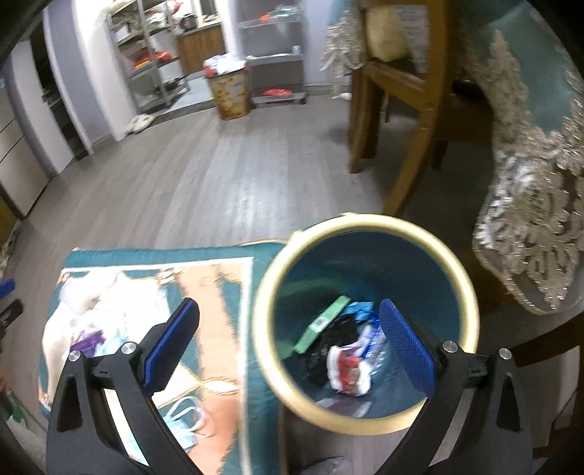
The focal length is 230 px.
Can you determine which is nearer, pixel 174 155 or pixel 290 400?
pixel 290 400

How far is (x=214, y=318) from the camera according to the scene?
24.7cm

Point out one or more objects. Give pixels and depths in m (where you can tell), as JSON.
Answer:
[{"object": "face mask", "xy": [185, 420]}, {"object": "green box", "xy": [323, 323], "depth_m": 0.342}, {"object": "teal lace-edged cloth", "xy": [529, 183]}]

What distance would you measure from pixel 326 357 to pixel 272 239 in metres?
0.342

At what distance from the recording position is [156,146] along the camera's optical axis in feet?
3.517

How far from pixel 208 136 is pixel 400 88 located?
0.972 meters

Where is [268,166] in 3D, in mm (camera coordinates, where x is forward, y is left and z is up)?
(796, 80, 270)

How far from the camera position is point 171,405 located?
0.183 metres

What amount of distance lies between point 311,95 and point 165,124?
3.441ft

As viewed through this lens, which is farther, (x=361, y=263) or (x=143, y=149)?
(x=143, y=149)

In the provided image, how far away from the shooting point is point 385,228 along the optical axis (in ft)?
0.890

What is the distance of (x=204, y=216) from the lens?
675 mm

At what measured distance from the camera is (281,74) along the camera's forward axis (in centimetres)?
109.5

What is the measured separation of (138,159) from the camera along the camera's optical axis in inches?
39.97

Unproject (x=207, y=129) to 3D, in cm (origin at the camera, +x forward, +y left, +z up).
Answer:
(108.2, 46.0, 61.0)

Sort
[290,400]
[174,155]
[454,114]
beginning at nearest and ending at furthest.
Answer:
[290,400] → [454,114] → [174,155]

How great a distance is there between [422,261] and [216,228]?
547mm

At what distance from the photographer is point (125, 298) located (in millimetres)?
271
